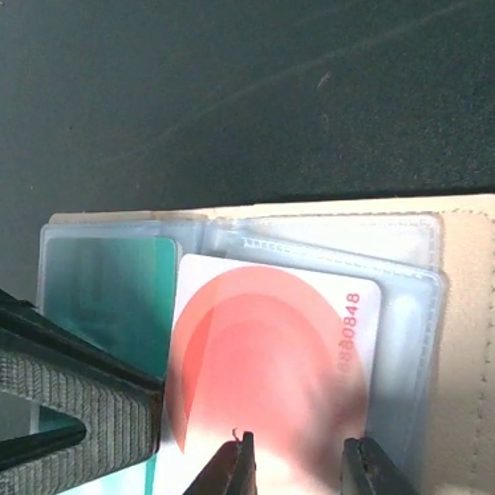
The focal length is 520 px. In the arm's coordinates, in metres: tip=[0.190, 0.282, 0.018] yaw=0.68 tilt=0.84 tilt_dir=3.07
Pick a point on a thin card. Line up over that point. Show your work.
Thin card: pixel (274, 344)
Where the gripper would land: (315, 462)
Error right in the image: about -0.009 m
Error up in the image: about 0.023 m
Image right, in the arm's axes = (cos(yaw), sin(yaw)) = (cos(0.68), sin(0.68)) = (0.778, 0.629)
Image up, in the arm's axes = (-sin(yaw), cos(yaw)) = (-0.629, 0.778)
Move = error right * image right + error up * image up = -0.009 * (0.778, 0.629) + 0.023 * (-0.629, 0.778) = (-0.021, 0.012) m
New position = tip + move = (0.190, 0.282) + (-0.021, 0.012) = (0.169, 0.294) m
Length of the move = sqrt((-0.021)^2 + 0.012^2) = 0.024 m
Lined up before the move (within 0.02 m)? 0.024 >= 0.02, so no
